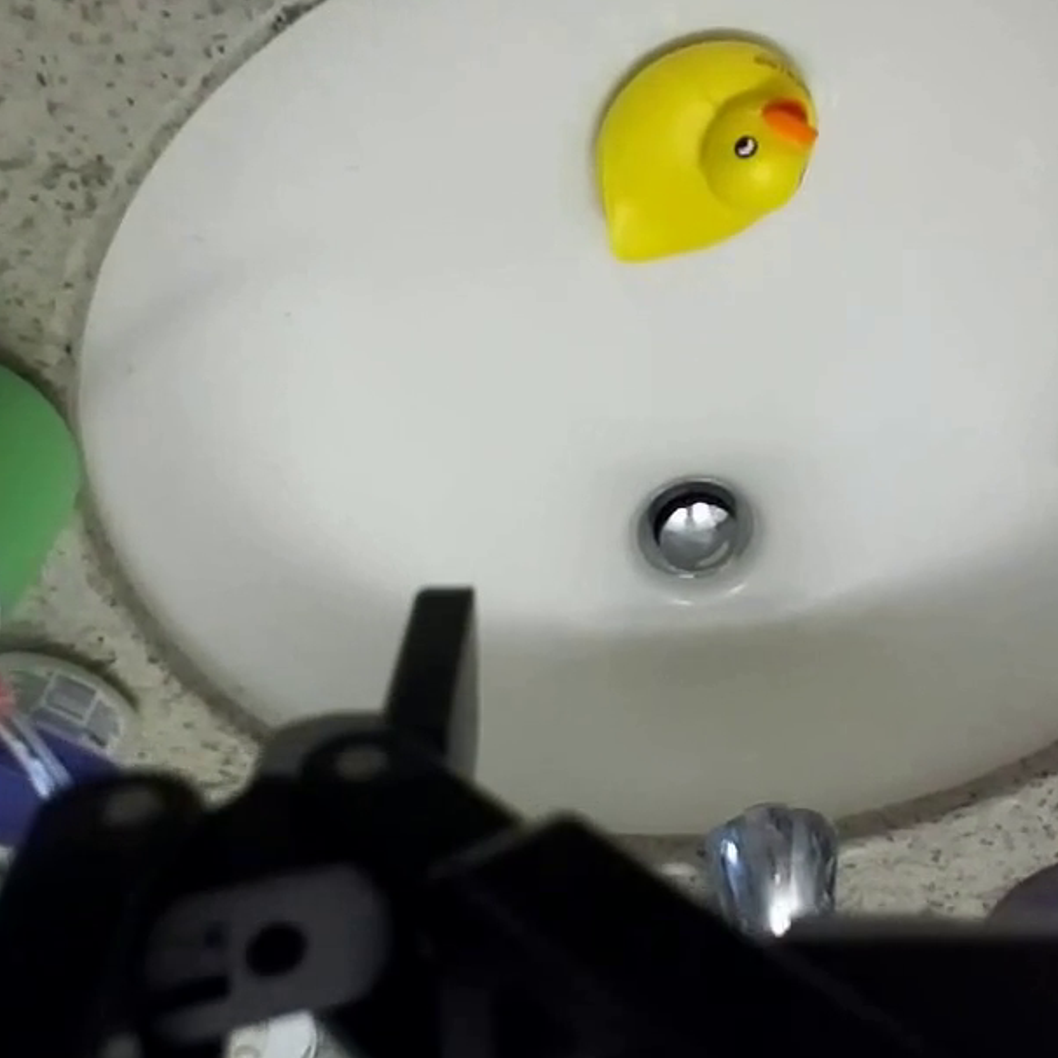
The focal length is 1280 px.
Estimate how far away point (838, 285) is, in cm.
40.9
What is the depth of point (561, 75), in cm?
36.1
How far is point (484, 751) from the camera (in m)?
0.50
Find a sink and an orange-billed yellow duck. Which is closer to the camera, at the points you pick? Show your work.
Sink: pixel (393, 383), depth ≈ 41.9 cm
Orange-billed yellow duck: pixel (693, 156), depth ≈ 37.3 cm
Compare the depths: 37.3 < 41.9
Closer: orange-billed yellow duck
